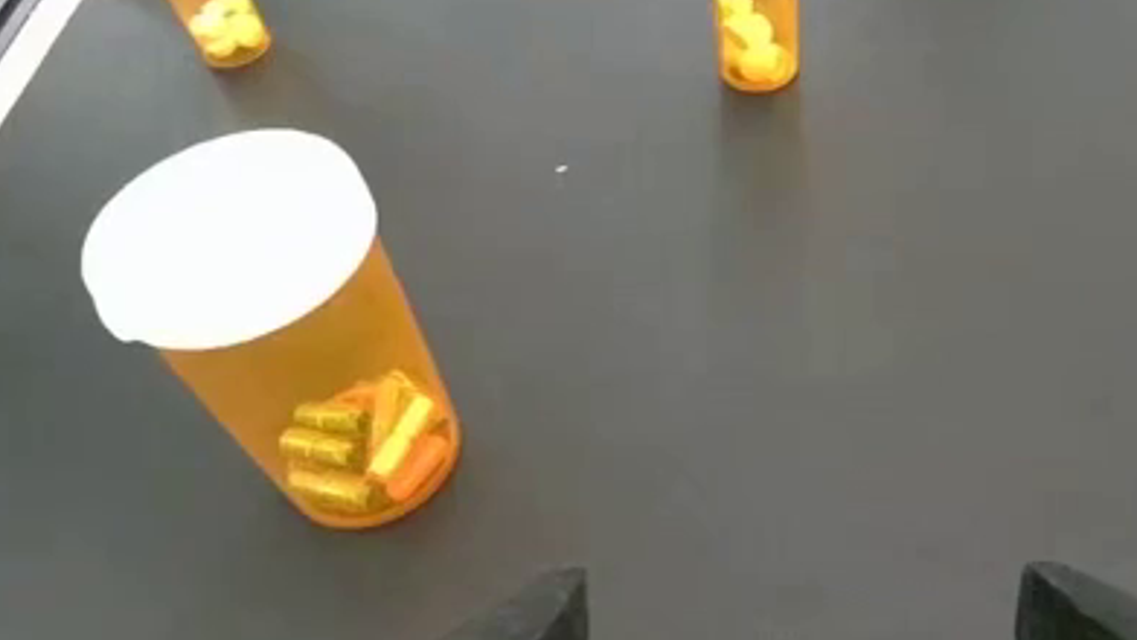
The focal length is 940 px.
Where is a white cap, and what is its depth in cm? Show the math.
Position in the image: (231, 234)
Opposite edges: (95, 306), (358, 175)
Span in pixels = √((358 − 95)² + (306 − 175)²) = 294 px
True span ≈ 4.5 cm
Depth = focal length × true span ÷ span in pixels = 940 × 4.5 ÷ 294 = 14.4 cm
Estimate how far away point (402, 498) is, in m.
0.189
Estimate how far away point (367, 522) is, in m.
0.189
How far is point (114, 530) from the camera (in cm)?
19.7
